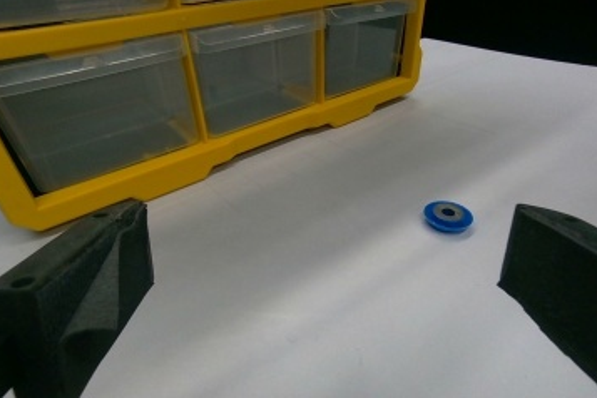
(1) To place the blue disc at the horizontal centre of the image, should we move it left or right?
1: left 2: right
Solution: 1: left
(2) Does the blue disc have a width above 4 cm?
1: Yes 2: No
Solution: 2: No
